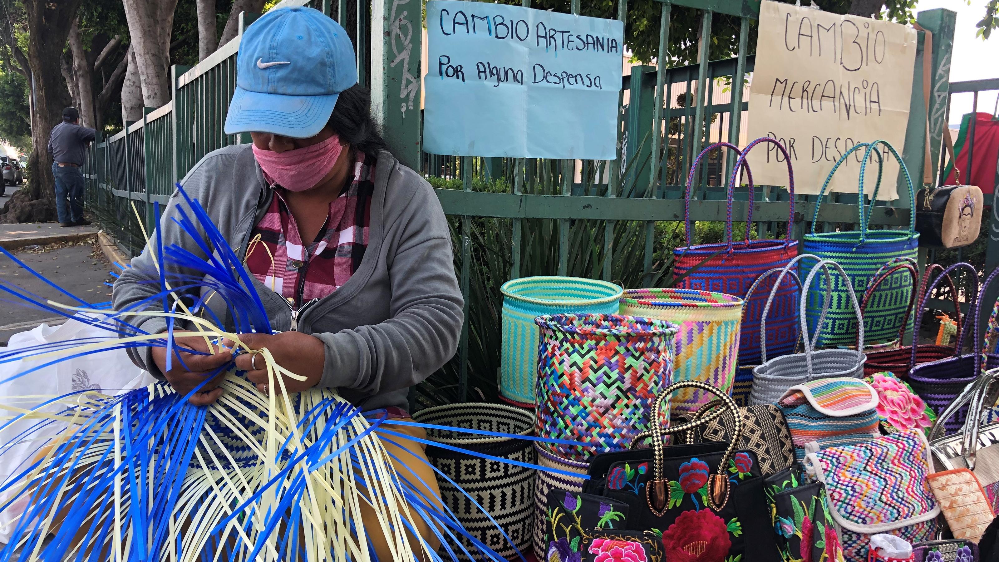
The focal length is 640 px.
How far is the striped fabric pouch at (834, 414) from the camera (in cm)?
180.9
